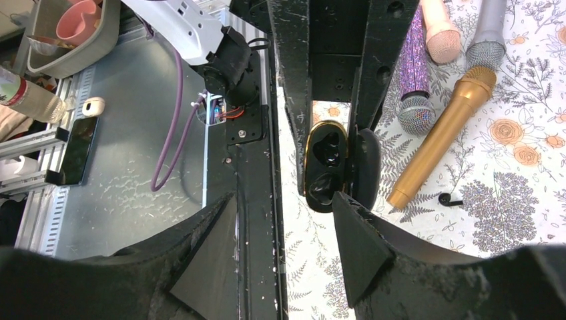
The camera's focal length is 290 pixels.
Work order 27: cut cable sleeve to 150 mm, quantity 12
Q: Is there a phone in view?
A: Yes, there is a phone on the left side.
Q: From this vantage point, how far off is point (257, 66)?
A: 57.0 cm
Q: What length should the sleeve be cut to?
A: The sleeve should be cut to 150 mm.
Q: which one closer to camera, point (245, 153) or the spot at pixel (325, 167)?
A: the spot at pixel (325, 167)
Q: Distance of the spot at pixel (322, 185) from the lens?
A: 16.4 cm
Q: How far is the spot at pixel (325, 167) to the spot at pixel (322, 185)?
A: 1.1 cm
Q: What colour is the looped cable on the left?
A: The looped cable is purple.
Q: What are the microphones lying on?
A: A white floral-patterned cloth
